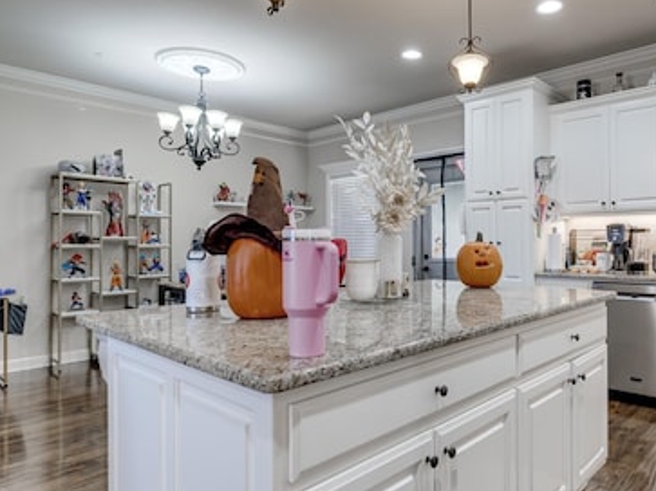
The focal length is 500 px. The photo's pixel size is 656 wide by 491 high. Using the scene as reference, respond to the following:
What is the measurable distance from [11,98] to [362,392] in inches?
211

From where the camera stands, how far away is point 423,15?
3.50 metres

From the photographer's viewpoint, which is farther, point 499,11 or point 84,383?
point 84,383

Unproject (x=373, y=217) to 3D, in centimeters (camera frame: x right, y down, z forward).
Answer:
(19, -11, 200)

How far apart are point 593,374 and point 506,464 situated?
0.83m

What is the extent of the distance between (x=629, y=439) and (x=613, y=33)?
2.97m

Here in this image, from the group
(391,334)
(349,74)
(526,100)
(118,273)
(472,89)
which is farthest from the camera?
(118,273)

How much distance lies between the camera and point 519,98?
4.06 meters

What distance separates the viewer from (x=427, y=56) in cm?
428

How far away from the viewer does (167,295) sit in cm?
556

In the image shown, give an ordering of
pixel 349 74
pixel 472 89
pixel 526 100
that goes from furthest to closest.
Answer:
1. pixel 349 74
2. pixel 526 100
3. pixel 472 89

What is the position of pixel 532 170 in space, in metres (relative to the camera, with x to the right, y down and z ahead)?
(1.74, -0.64, 3.99)

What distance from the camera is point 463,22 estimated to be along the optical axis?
11.7 feet

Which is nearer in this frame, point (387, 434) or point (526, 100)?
point (387, 434)

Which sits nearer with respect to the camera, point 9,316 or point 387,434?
point 387,434

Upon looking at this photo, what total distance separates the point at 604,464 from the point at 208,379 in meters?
2.24

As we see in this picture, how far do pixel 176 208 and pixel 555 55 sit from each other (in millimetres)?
4462

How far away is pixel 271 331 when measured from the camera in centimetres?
141

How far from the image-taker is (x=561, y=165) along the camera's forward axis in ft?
13.4

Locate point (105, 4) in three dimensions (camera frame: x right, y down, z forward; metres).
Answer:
(-1.42, -1.60, 3.66)

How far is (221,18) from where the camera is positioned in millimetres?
3762

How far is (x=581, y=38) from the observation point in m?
3.70

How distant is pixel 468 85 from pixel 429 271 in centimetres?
345
